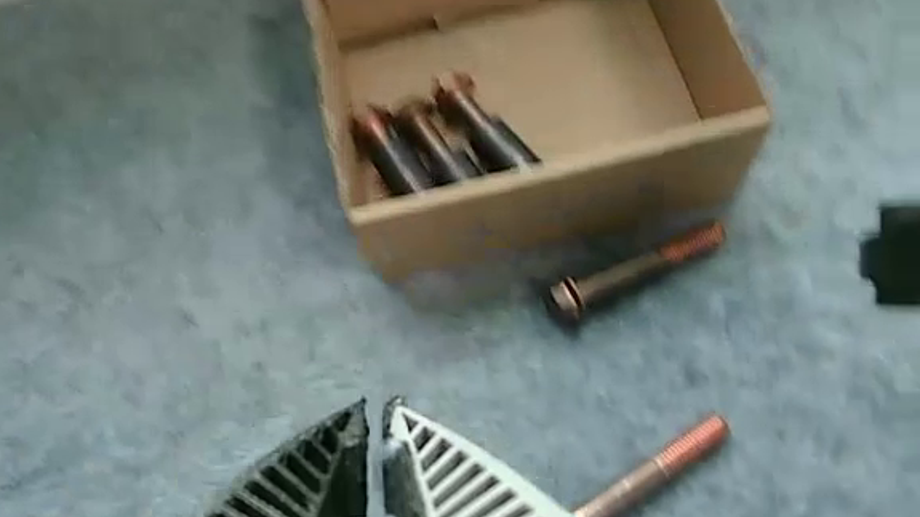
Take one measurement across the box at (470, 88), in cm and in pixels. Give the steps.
Real size ≈ 15.8 cm
Endpoints: (322, 115), (736, 42)
Size in the image = √((736 - 322)² + (115 - 42)²) = 420 px
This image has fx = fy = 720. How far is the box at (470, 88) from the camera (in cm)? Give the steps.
Depth = focal length · real size / size in the image = 720 · 15.8 / 420 = 27.1 cm
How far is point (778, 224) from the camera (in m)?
0.29
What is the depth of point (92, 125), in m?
0.37
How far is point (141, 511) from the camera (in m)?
0.28
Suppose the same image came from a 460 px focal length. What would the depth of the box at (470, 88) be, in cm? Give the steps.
Depth = focal length · real size / size in the image = 460 · 15.8 / 420 = 17.3 cm
